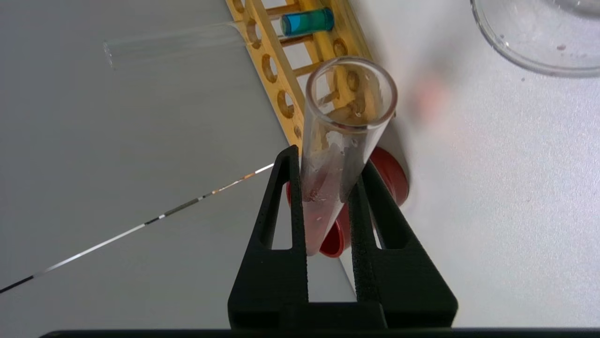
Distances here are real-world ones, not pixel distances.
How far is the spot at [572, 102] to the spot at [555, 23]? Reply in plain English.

distance from the spot at [572, 102] to the spot at [555, 23] is roughly 4.3 centimetres

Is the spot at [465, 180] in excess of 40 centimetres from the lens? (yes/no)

no

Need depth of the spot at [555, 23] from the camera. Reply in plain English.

Seen from the camera, the spot at [555, 23] lies at a depth of 14.0 centimetres.

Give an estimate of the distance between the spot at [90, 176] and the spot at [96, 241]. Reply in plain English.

Measured in 3D, the distance from the spot at [90, 176] to the spot at [96, 241] is 7.4 centimetres.

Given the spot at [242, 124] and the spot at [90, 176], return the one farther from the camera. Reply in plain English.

Checking the spot at [242, 124] against the spot at [90, 176], the farther from the camera turns out to be the spot at [242, 124].

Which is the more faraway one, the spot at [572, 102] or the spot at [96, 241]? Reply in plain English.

Between the spot at [572, 102] and the spot at [96, 241], the greater distance from the camera belongs to the spot at [96, 241].

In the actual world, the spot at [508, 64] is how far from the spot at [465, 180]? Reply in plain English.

The segment joining the spot at [508, 64] and the spot at [465, 180] has a length of 8.9 centimetres.

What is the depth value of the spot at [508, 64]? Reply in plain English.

Seen from the camera, the spot at [508, 64] lies at a depth of 17.3 centimetres.

